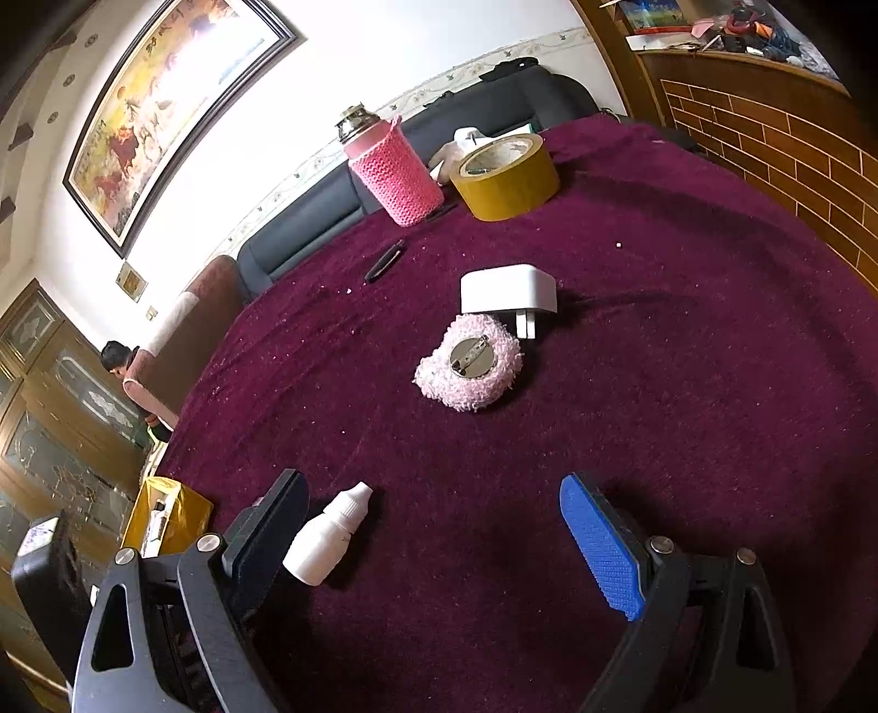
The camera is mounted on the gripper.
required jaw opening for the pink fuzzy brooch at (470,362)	50 millimetres
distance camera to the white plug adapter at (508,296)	169 millimetres
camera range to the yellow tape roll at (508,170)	252 millimetres
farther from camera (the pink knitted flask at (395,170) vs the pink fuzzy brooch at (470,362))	The pink knitted flask
